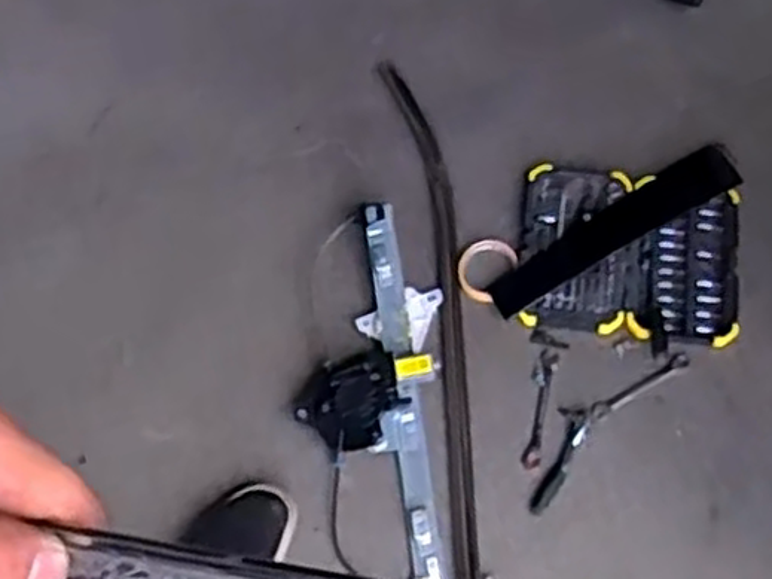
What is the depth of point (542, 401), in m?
1.36
